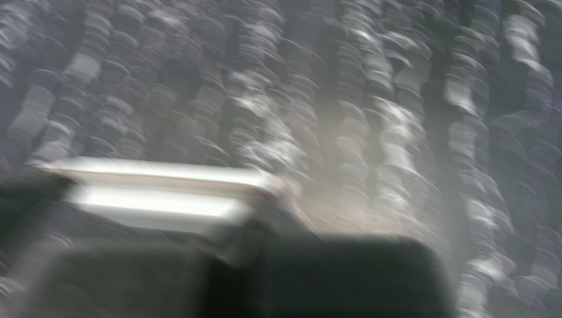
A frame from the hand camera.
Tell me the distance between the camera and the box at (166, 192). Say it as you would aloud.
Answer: sixteen centimetres
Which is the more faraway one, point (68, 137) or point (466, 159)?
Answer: point (68, 137)
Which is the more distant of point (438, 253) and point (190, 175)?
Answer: point (438, 253)
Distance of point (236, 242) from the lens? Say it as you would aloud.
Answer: eight centimetres
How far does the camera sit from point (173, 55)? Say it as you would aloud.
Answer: twenty-nine centimetres
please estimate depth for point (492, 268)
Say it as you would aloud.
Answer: twenty centimetres
